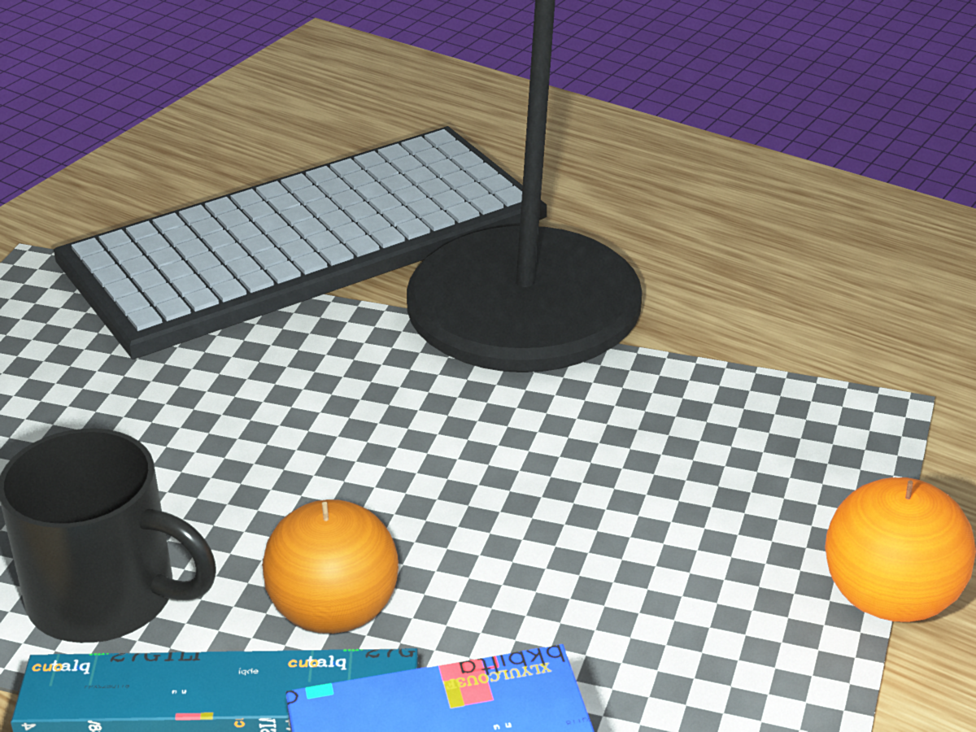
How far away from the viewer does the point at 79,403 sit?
1.057 metres

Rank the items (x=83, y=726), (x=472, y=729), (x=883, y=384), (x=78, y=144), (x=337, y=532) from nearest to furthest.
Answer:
(x=472, y=729) → (x=83, y=726) → (x=337, y=532) → (x=883, y=384) → (x=78, y=144)

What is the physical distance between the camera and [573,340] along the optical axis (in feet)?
3.506

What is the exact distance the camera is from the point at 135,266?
3.755ft

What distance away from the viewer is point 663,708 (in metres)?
0.854

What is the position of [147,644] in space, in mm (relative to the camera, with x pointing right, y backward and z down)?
(-170, -895, 139)

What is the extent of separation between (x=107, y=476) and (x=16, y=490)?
0.161 ft

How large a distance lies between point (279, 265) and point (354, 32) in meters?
0.379

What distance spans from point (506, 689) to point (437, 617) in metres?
0.146

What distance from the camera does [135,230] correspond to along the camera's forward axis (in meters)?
1.180

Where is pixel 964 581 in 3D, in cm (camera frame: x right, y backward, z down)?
(23.2, -87.2, 10.5)

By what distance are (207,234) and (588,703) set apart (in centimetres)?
46.7

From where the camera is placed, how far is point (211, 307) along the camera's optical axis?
1.111 meters

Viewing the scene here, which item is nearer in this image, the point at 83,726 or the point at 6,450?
the point at 83,726

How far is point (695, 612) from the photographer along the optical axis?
2.975 feet

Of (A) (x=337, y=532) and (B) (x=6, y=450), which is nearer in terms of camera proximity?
(A) (x=337, y=532)

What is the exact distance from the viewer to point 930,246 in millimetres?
1183

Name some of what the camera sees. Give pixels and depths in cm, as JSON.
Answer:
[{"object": "mug", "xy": [102, 554], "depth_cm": 86.6}]
